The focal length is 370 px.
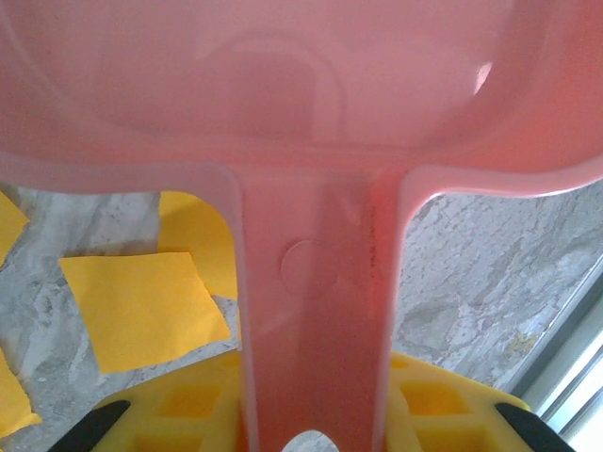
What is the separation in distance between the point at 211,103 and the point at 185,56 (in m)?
0.01

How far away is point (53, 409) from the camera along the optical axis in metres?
0.14

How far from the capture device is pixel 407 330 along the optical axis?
0.17m

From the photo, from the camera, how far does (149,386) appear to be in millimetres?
66

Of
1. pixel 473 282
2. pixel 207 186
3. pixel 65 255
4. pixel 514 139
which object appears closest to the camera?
pixel 207 186

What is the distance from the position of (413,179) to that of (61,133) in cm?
7.1

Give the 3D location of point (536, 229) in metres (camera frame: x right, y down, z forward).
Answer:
(0.097, 0.001, 0.154)

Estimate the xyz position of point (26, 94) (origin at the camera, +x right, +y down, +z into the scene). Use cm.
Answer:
(-5.8, -2.7, 7.6)

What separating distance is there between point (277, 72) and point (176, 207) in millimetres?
52

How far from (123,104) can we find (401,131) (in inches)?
2.74

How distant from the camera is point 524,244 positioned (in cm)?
15.7

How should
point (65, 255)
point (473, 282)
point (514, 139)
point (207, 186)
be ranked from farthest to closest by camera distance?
point (473, 282) → point (65, 255) → point (514, 139) → point (207, 186)

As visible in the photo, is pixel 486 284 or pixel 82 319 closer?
pixel 82 319

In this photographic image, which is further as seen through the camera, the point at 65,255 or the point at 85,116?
the point at 65,255

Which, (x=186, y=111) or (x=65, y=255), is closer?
(x=186, y=111)

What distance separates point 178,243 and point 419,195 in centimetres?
8.8

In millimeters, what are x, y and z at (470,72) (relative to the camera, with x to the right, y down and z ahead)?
(43, -40, 95)

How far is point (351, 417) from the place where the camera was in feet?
0.20

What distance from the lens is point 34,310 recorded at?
122 mm

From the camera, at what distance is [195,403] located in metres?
0.07

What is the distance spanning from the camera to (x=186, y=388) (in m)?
0.07

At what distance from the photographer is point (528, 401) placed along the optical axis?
237 millimetres

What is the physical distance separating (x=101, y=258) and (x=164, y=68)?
0.06m
